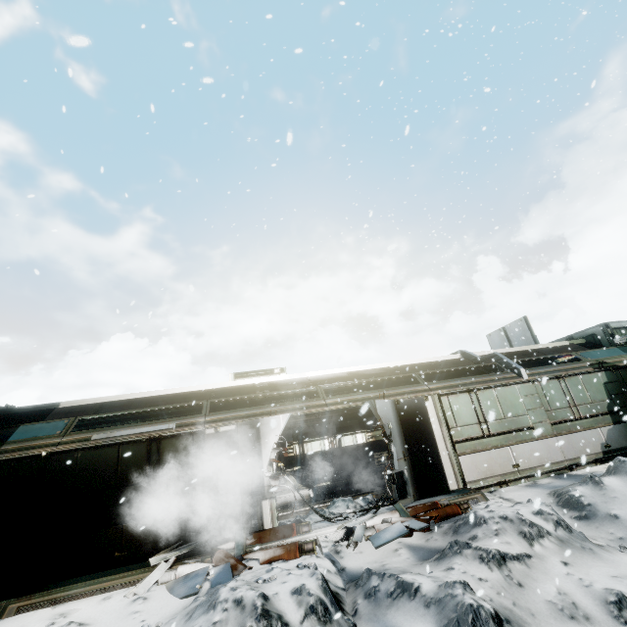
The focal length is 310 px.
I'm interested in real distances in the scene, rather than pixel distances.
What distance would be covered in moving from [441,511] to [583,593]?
9.60 feet

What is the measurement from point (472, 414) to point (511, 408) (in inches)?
58.6

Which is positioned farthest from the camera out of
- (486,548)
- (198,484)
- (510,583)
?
(198,484)

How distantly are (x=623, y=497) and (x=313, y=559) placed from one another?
6952mm

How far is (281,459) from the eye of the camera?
1466 cm

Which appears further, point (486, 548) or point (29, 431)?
point (29, 431)

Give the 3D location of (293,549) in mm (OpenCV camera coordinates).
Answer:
(-410, 4806, 6395)

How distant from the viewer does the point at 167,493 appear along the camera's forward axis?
25.4 feet

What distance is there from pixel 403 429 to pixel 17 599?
9.39 metres

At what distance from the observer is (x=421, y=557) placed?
5863mm

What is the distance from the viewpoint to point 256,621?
159 inches

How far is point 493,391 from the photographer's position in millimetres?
10359

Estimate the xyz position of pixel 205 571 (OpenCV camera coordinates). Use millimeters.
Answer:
(-2120, 5056, 6141)

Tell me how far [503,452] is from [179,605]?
9.17 metres

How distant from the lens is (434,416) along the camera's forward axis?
9.83 meters

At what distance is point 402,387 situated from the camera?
34.7 ft

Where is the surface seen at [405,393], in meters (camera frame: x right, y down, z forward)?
(3.00, 2.62, 10.27)

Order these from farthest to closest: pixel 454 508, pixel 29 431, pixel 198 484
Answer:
pixel 29 431 > pixel 198 484 > pixel 454 508

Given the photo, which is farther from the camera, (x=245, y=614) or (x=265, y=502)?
(x=265, y=502)

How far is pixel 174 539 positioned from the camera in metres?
7.40

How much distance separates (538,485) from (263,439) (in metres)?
7.91

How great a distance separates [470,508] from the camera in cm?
721

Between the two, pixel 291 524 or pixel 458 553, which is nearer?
pixel 458 553
